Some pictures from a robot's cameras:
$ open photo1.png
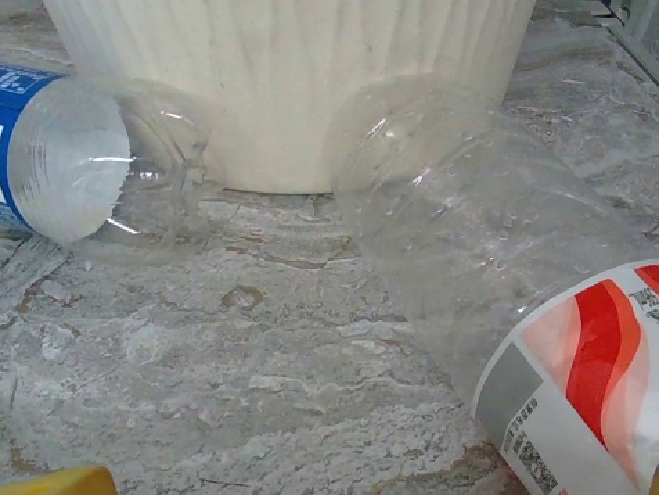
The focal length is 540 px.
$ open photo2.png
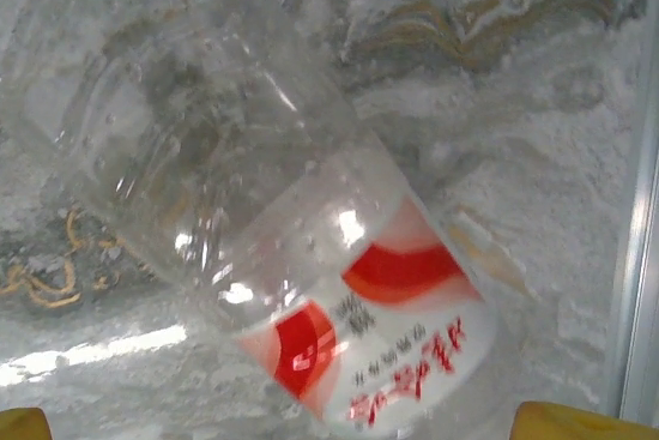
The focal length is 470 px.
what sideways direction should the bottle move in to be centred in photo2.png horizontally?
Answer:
right
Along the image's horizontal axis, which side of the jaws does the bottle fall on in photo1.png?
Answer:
left
